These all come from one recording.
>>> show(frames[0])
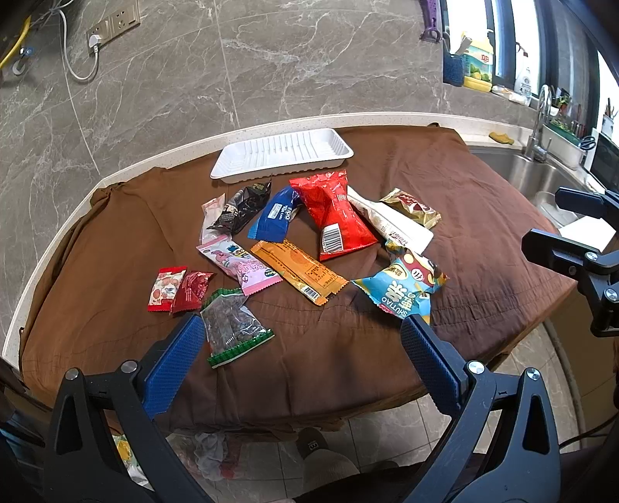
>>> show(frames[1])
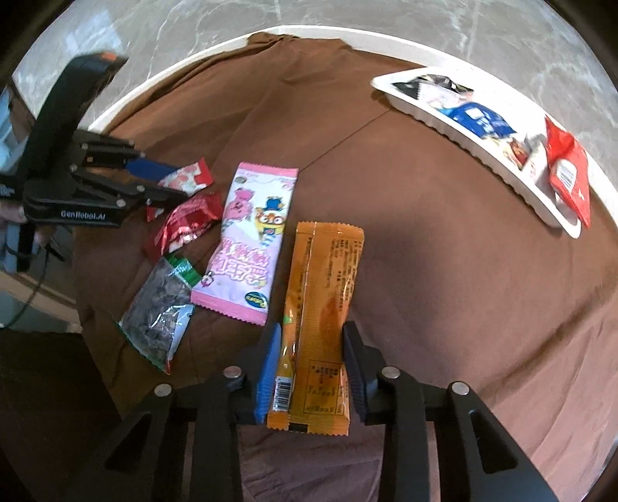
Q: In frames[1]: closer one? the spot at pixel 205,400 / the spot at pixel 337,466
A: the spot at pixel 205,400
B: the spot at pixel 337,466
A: A
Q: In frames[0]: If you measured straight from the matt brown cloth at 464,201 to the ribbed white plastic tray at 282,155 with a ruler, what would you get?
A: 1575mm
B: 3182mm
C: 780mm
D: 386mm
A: D
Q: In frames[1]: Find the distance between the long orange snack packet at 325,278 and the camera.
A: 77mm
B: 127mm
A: B
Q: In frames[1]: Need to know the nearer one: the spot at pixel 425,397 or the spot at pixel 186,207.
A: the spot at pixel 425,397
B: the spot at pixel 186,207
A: A
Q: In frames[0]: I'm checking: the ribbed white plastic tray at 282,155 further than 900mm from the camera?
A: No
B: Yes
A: A
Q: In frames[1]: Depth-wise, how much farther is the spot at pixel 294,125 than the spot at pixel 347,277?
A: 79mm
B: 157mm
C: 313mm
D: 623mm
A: A
